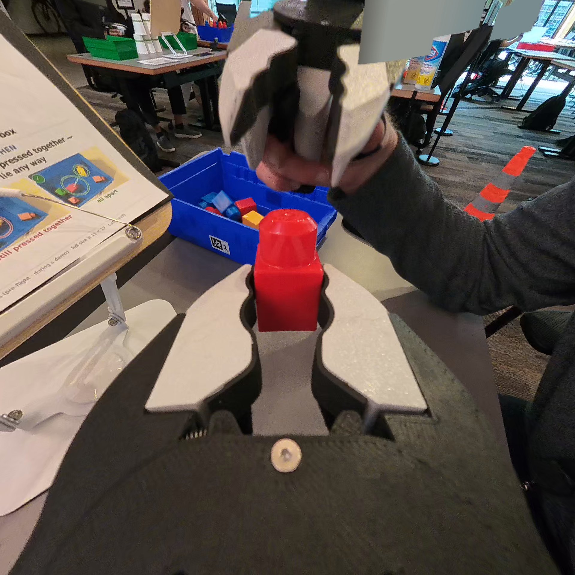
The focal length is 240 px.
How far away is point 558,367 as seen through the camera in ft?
0.899

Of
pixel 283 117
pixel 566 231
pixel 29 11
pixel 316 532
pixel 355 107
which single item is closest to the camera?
pixel 316 532

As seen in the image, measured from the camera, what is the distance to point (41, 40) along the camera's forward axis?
403.0 cm

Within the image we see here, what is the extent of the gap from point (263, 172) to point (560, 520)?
42.2 cm

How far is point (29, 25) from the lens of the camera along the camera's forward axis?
4.066 meters

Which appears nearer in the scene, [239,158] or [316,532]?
[316,532]

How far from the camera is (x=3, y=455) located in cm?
24.4

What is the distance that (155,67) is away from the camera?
5.460ft

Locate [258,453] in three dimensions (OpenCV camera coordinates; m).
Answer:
(-0.006, 0.034, 0.049)

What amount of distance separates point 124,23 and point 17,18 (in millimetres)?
4169

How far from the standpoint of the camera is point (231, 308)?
3.70 inches

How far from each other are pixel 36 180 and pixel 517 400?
2.171ft

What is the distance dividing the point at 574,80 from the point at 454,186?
2782 millimetres

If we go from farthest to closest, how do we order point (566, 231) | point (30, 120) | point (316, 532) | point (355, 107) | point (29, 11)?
point (29, 11), point (566, 231), point (30, 120), point (355, 107), point (316, 532)

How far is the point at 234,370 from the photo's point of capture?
0.071 meters

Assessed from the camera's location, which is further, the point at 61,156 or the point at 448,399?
the point at 61,156

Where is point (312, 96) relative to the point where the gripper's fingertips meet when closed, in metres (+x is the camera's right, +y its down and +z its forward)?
(0.017, -0.121, 0.024)

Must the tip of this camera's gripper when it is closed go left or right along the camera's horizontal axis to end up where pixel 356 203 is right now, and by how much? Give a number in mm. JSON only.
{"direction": "right", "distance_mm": 79}

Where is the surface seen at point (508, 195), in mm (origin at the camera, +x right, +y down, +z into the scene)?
(2048, -852, 2231)

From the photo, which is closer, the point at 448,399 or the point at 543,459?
the point at 448,399

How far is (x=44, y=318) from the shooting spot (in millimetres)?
175

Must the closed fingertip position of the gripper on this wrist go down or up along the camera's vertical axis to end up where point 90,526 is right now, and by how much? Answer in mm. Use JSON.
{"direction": "down", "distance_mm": 50}

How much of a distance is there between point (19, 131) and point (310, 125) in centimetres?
22.6

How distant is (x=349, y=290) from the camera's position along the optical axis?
0.105m

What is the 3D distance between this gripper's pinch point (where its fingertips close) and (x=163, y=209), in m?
0.192

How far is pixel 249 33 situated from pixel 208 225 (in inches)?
11.24

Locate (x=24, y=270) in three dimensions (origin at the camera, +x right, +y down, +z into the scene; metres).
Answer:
(-0.182, -0.012, 0.167)
